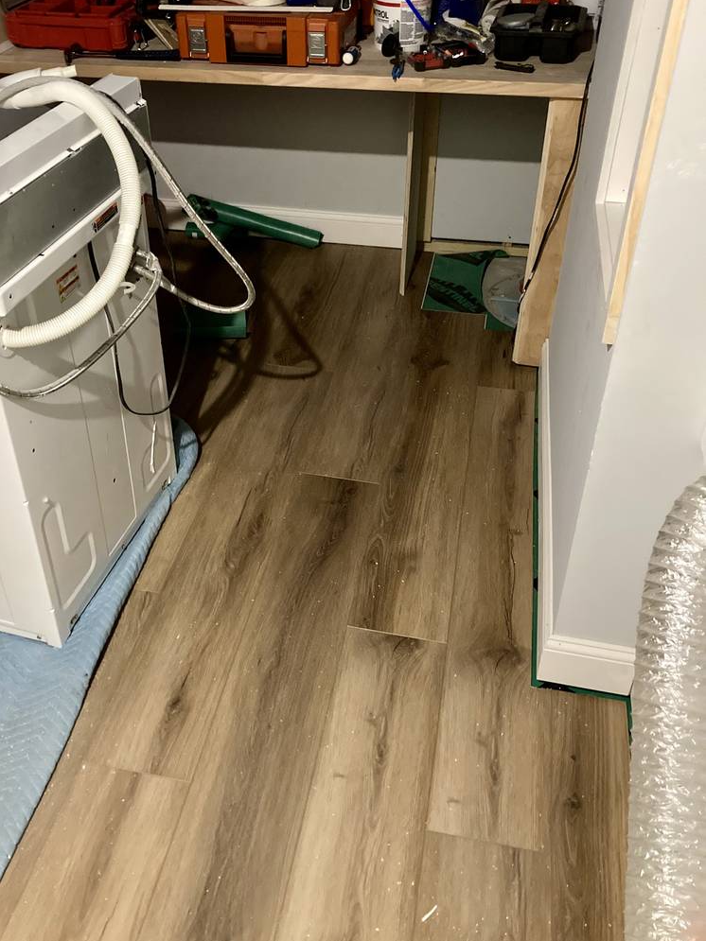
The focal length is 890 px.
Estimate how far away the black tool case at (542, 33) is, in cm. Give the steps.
Edges: (492, 33), (593, 33)
Real span ≈ 22.7 cm
Span in the image = 593 − 492 = 101 px
Distance = focal length × real span ÷ span in the image = 890 × 22.7 ÷ 101 = 200.0 cm
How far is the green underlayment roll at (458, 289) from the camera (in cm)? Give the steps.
Edges: (432, 257), (506, 257)
Real span ≈ 22.3 cm
Span in the image = 506 − 432 = 74 px
Distance = focal length × real span ÷ span in the image = 890 × 22.3 ÷ 74 = 268.2 cm
